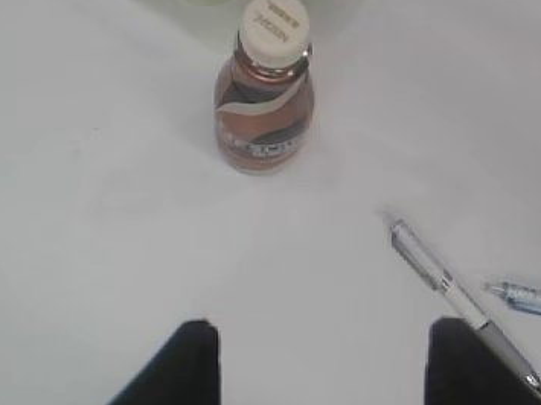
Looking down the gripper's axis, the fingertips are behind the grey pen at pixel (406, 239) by 33 centimetres.
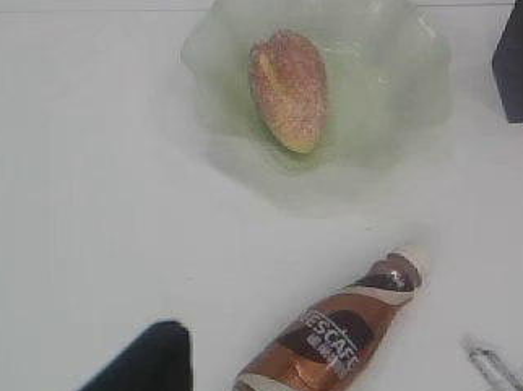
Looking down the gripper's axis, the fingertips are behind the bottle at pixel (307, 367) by 32 centimetres.
